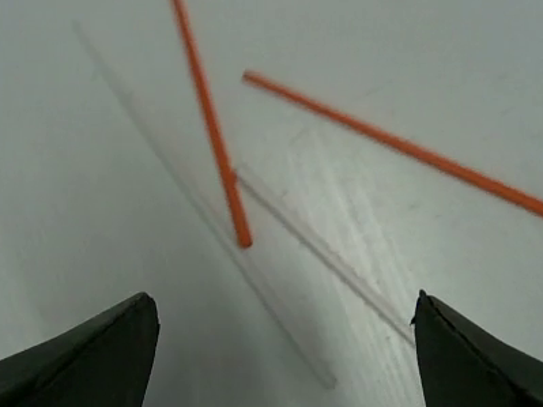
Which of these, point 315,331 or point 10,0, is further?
point 10,0

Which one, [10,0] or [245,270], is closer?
[245,270]

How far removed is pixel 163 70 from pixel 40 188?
0.293ft

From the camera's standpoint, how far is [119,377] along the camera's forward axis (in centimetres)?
11.8

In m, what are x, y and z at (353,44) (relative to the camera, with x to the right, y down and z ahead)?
(0.044, -0.085, 0.291)

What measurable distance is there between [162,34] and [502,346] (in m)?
0.251

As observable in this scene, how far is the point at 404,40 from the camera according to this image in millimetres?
291

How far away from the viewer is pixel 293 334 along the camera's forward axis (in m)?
0.272

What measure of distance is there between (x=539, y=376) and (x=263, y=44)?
0.795 feet

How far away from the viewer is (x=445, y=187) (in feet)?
0.919

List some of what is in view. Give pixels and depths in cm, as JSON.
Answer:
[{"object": "red chopsticks", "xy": [199, 80], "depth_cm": 28.9}]

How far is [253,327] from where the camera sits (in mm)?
273

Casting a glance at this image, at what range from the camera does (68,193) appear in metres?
0.285

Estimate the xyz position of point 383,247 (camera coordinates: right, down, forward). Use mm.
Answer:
(59, 23, 277)

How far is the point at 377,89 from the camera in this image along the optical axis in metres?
0.288

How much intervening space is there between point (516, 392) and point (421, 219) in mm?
207

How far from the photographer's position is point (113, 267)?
0.279m
